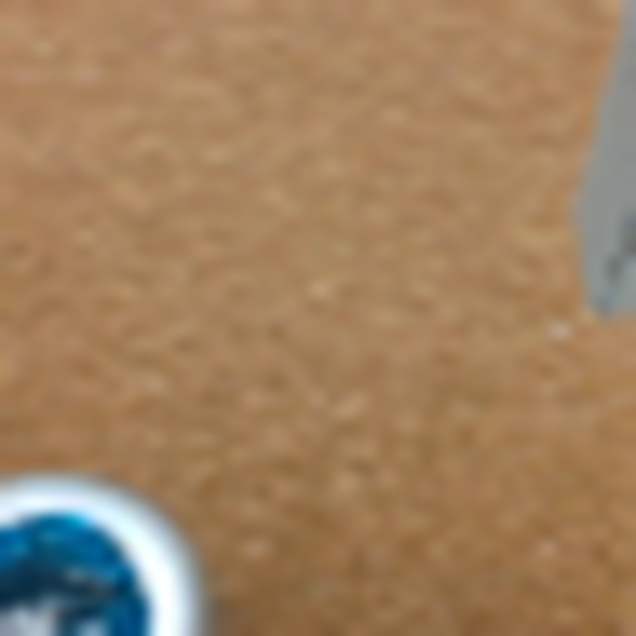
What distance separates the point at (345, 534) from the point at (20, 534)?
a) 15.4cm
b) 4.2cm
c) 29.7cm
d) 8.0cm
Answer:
d)
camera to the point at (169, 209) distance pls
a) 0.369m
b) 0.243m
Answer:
a)
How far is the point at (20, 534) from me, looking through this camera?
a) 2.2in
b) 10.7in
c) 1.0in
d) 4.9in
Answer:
b)
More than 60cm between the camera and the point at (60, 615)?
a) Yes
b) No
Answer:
b)
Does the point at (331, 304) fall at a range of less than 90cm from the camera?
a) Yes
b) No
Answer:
a)
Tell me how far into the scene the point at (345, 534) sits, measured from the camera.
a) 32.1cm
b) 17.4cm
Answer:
a)
